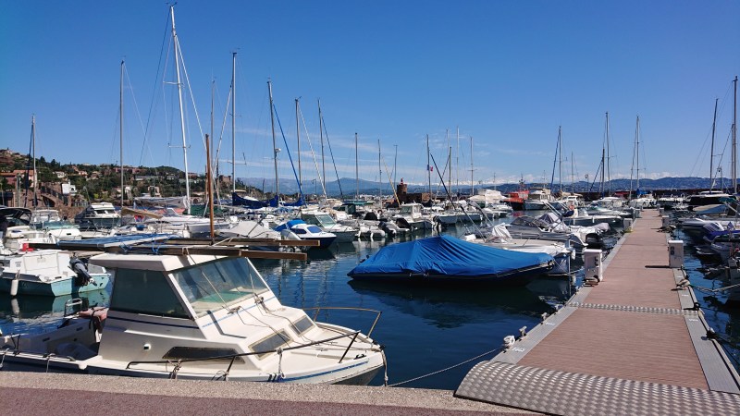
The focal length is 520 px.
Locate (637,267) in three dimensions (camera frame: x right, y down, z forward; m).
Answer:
(11.99, 2.67, 23.09)

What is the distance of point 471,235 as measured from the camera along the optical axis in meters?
31.6

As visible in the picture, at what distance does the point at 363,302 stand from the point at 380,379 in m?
9.45

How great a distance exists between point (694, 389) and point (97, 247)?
1060 centimetres

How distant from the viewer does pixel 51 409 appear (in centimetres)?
607

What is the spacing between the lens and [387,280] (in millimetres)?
24031

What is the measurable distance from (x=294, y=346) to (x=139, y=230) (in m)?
30.6

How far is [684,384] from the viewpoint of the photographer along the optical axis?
8.61m

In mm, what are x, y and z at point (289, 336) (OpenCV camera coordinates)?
(-1574, 2509, 10031)

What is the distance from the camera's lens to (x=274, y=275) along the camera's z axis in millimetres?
28688

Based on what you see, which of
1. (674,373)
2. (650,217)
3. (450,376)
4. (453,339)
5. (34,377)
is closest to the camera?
(34,377)

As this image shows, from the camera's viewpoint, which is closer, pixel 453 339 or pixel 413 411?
pixel 413 411

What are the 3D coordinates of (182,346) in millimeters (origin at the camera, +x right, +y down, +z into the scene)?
(-3353, 2476, 9234)

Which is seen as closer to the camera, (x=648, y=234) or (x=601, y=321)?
(x=601, y=321)

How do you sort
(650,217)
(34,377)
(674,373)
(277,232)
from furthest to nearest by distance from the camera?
(650,217) → (277,232) → (674,373) → (34,377)

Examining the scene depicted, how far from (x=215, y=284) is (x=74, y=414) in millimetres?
4464

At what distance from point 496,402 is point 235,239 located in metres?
6.77

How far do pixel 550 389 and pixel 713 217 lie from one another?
5051 centimetres

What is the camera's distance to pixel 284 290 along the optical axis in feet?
79.6

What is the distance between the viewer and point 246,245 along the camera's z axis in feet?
35.0

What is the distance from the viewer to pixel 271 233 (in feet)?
114

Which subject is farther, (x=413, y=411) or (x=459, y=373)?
(x=459, y=373)

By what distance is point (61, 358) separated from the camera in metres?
9.67
